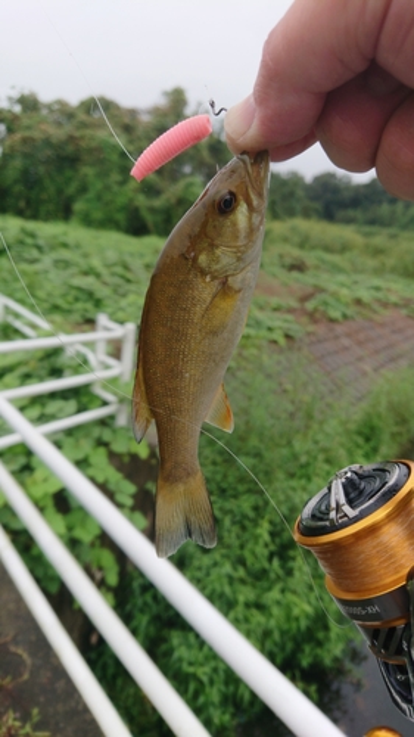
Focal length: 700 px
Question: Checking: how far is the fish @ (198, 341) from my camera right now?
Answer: The depth is 26.9 cm.

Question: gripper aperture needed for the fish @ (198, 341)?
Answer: Approximately 3.8 cm.

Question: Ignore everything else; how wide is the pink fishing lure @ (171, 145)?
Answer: Maybe 0.9 cm.

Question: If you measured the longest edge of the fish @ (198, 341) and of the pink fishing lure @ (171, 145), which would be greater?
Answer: The fish wins.

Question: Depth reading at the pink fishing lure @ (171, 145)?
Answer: Its depth is about 25.5 cm.

